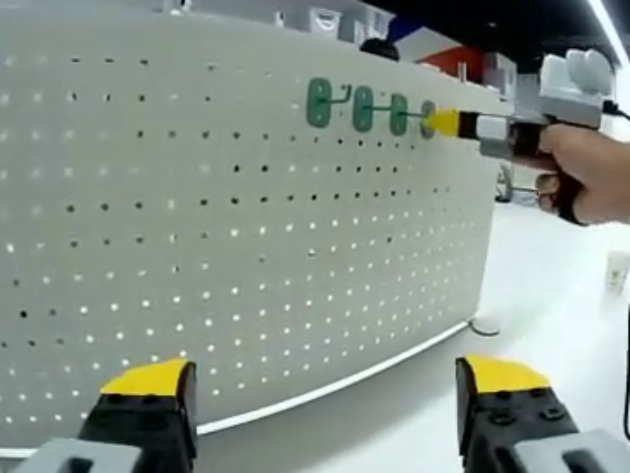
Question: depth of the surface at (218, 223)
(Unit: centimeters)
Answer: 28.3 centimeters or so.

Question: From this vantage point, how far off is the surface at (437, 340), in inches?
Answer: It's 20.5 inches away.

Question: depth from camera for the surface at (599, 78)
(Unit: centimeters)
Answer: Around 23.0 centimeters.

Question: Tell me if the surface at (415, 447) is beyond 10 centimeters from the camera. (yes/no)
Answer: yes

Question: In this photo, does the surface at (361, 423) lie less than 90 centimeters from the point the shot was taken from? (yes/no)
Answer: yes

